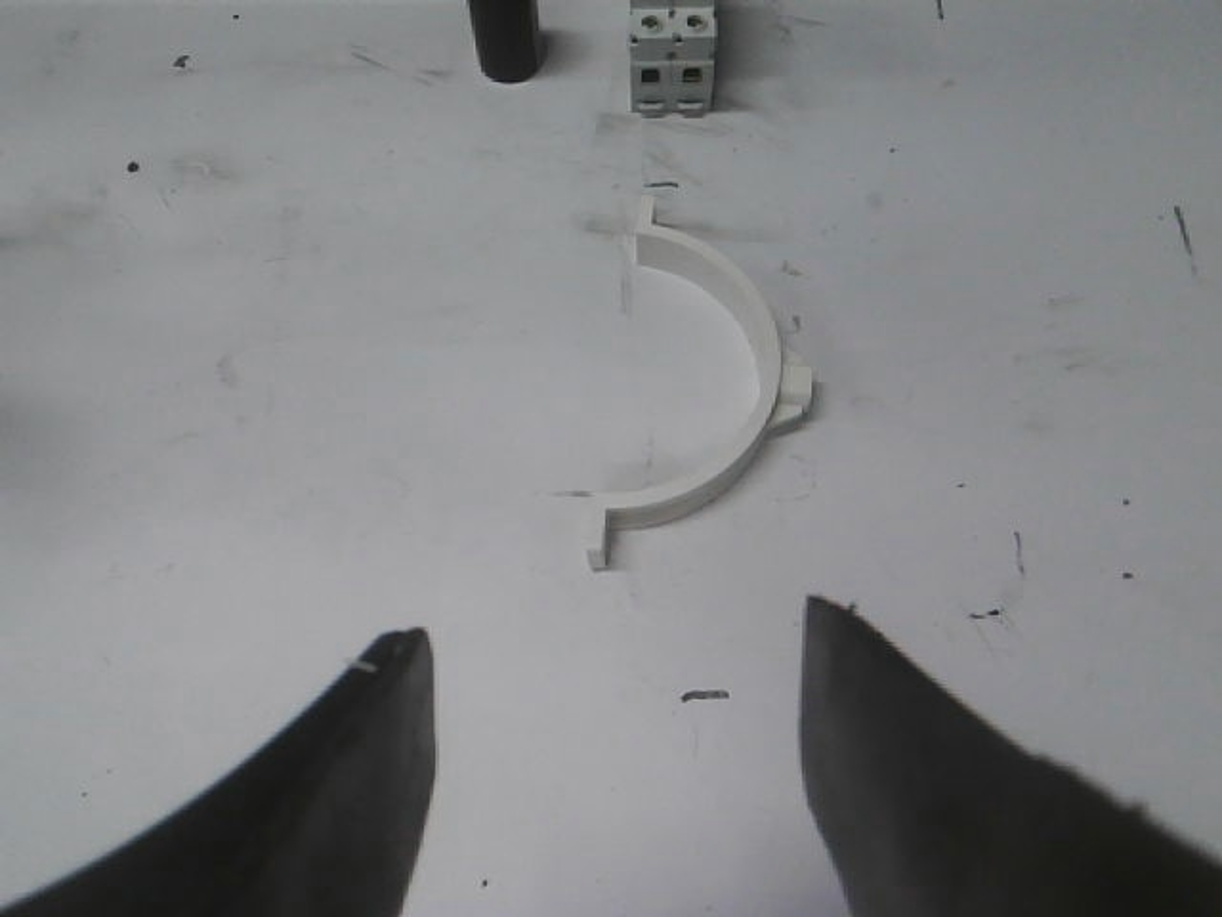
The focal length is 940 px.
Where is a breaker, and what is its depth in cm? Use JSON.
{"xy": [673, 33], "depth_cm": 38.5}
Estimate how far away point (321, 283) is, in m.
0.388
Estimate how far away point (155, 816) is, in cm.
30.0
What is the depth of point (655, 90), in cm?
41.1
